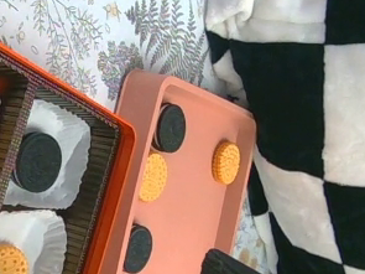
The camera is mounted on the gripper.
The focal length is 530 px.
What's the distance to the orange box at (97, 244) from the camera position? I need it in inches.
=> It's about 16.0 in away.
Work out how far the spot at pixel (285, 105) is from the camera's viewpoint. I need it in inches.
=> Estimated at 24.0 in.
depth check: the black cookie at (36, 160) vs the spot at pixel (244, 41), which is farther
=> That's the spot at pixel (244, 41).
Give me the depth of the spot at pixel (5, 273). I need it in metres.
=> Looks like 0.372 m.
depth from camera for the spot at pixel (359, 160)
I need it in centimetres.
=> Its depth is about 59.4 cm.
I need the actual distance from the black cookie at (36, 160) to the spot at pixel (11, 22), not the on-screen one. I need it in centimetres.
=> They're about 10.2 cm apart.
